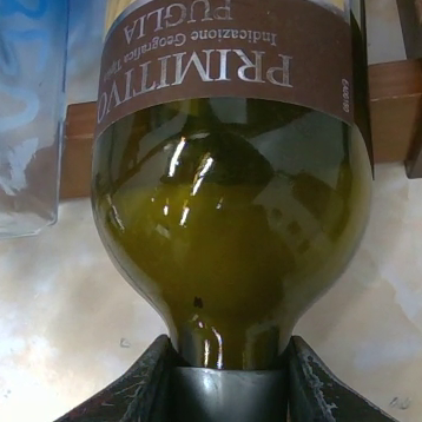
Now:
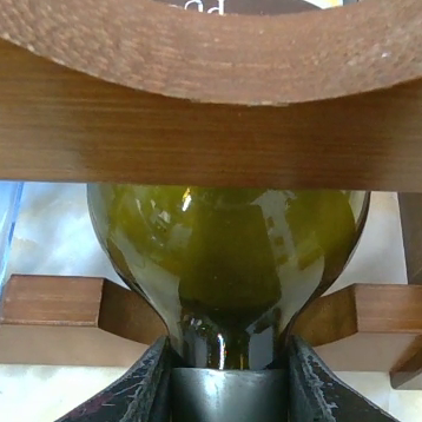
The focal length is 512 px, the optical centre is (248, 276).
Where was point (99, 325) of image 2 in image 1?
hidden
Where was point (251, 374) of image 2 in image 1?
moved
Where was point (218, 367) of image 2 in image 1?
moved
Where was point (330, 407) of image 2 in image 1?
on the gripper
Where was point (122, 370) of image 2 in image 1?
hidden
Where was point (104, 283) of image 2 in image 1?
hidden
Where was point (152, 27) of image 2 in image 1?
out of view
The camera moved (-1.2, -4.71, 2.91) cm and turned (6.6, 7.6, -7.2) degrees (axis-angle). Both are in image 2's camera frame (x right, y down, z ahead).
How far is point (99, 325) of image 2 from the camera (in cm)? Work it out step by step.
In image 1: hidden, so can't triangulate
Depth by eye ≈ 13.8 cm
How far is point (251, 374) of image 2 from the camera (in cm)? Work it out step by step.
In image 1: it moved, so can't triangulate
Depth by eye ≈ 11.0 cm
